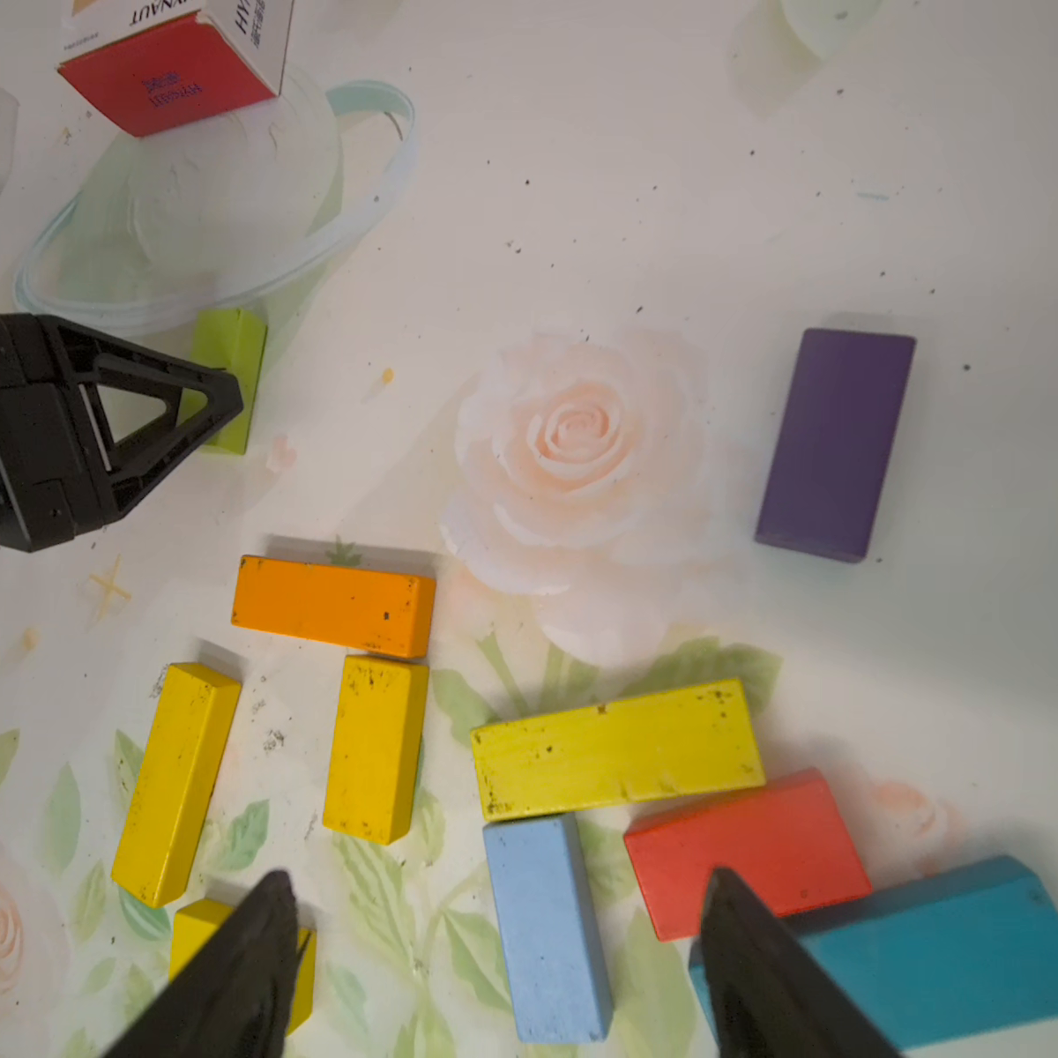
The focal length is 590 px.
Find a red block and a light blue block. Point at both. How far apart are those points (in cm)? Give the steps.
Red block: at (748, 851), depth ≈ 16.8 cm
Light blue block: at (546, 924), depth ≈ 18.7 cm
Gap in the image plane ≈ 6.3 cm
Depth gap = 18.7 − 16.8 = 1.9 cm
Total distance = √(gap in the image plane² + depth gap²) = √(6.3² + 1.9²) = 6.6 cm
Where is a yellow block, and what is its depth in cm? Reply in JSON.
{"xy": [613, 746], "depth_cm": 18.6}
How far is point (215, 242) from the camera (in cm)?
29.8
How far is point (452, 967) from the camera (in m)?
0.213
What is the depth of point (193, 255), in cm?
30.3
